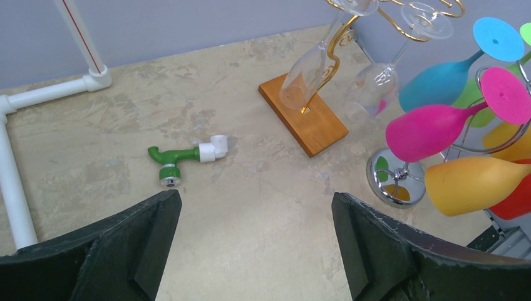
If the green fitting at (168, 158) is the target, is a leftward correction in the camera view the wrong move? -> no
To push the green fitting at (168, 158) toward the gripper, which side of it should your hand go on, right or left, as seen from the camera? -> left
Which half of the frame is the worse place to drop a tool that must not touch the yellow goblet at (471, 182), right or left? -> right
